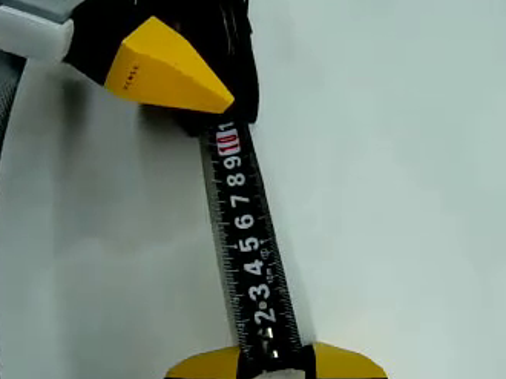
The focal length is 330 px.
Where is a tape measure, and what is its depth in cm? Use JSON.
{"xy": [250, 263], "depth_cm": 12.0}
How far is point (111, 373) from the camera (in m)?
0.124
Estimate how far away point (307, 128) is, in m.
0.167
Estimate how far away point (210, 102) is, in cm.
12.4
